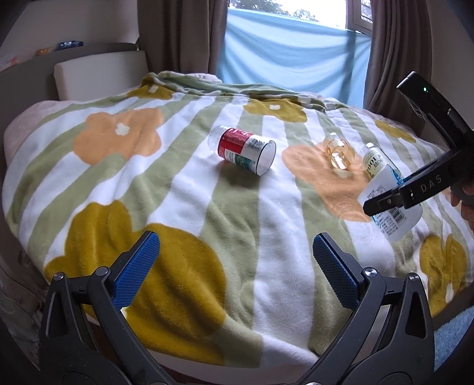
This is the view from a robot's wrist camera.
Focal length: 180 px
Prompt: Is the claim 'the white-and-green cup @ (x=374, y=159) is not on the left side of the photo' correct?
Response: Yes.

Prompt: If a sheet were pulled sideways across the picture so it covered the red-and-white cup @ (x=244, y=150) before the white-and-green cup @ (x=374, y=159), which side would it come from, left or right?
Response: Left.

